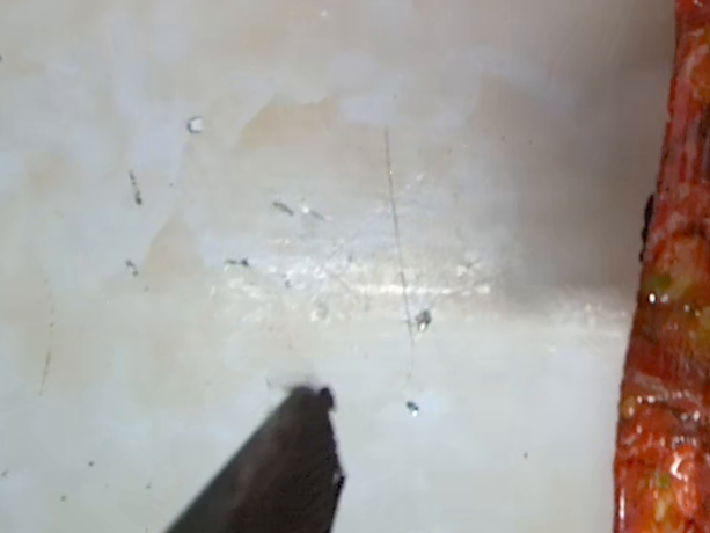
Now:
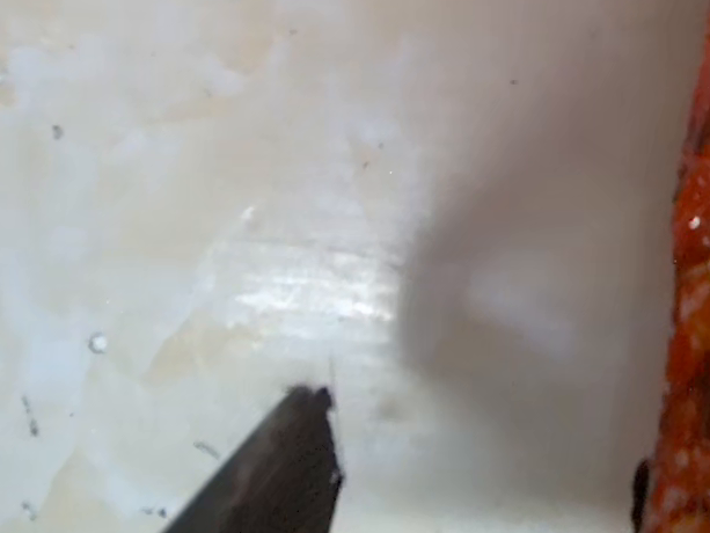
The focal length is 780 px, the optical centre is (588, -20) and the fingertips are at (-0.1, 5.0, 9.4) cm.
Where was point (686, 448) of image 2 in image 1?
[687, 183]
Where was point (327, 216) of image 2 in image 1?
[385, 13]
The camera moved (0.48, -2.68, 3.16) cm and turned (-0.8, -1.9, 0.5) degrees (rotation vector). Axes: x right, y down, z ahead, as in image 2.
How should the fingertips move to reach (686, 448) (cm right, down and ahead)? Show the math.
Match in image 1: (687, 183)
Lens distortion: small
Without the rotation = (687, 183) rotated by (0.8, 1.9, -0.5) degrees = (715, 171)
Shift in y = 171 - 448 = -277 px
Pixels from centre = 171 - (-20) = 191 px
Depth = (focal length * move down - pixels from centre * move ahead) / shift = (780 * (-2.68) - 191 * 3.16) / (-277) = (-2090.4 - 603.56) / (-277) = -2693.96 / (-277) = 9.7 cm
Right of the camera ~ 1.2 cm
Down from the camera ~ 5.5 cm
Offset = (right, down, depth) - fingertips = (1.2, 5.5, 9.7) - (-0.1, 5.0, 9.4) = (1.3, 0.5, 0.3) cm
Would closing now pinch that exact spot? yes
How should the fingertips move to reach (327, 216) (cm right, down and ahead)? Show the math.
Match in image 1: (385, 13)
Lens distortion: small
Without the rotation = (385, 13) rotated by (0.8, 1.9, -0.5) degrees = (413, 4)
Shift in y = 4 - 216 = -212 px
Pixels from centre = 4 - (-20) = 24 px
Depth = (focal length * move down - pixels from centre * move ahead) / shift = (780 * (-2.68) - 24 * 3.16) / (-212) = (-2090.4 - 75.84) / (-212) = -2166.24 / (-212) = 10.2 cm
Right of the camera ~ -3.4 cm
Down from the camera ~ 2.9 cm
Offset = (right, down, depth) - fingertips = (-3.4, 2.9, 10.2) - (-0.1, 5.0, 9.4) = (-3.3, -2.1, 0.8) cm
Would closing now pinch that exact spot? no
